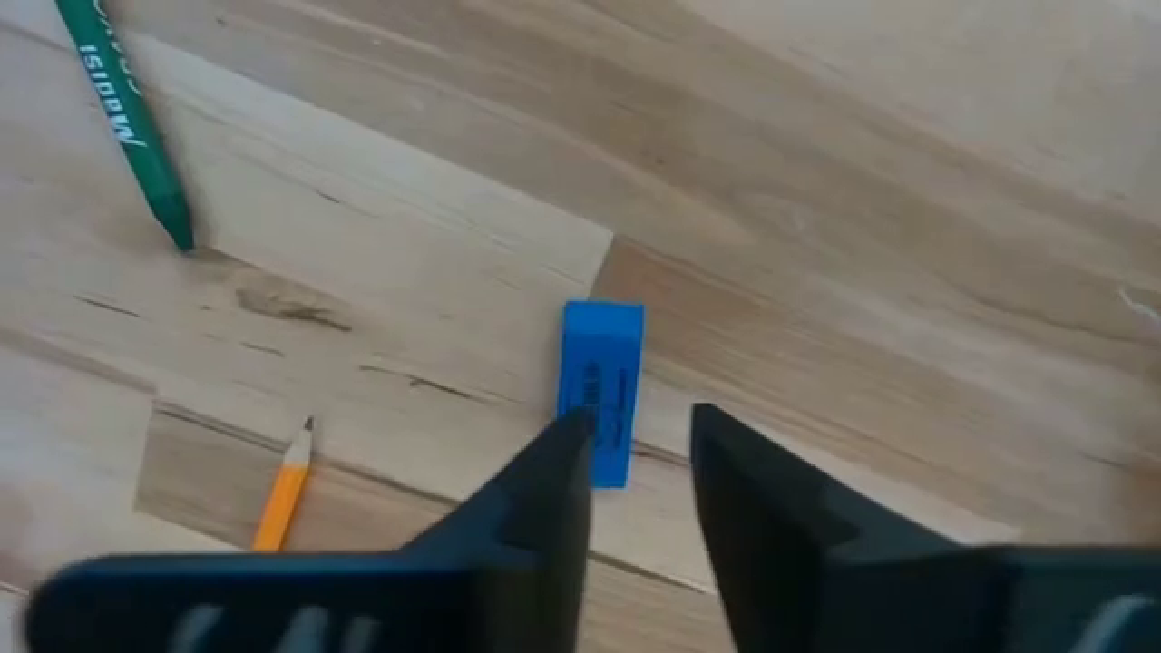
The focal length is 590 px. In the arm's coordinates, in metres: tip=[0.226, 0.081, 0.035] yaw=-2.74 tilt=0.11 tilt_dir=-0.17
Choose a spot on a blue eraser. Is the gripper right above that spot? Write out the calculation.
Blue eraser: at (603, 341)
Spot straight below the gripper: (649, 352)
Error right in the picture: about -0.012 m
Error up in the picture: about 0.003 m
Picture right, in the arm's axes = (cos(yaw), sin(yaw)) = (cos(-2.74), sin(-2.74)) = (-0.920, -0.391)
Picture up, in the arm's axes = (-sin(yaw), cos(yaw)) = (0.391, -0.920)
Move = error right * picture right + error up * picture up = -0.012 * (-0.920, -0.391) + 0.003 * (0.391, -0.920) = (0.012, 0.002) m
New position = tip + move = (0.226, 0.081) + (0.012, 0.002) = (0.238, 0.083) m
Distance to move = sqrt(0.012^2 + 0.002^2) = 0.012 m
Lined up (within 0.02 m)? 0.012 < 0.02, so yes
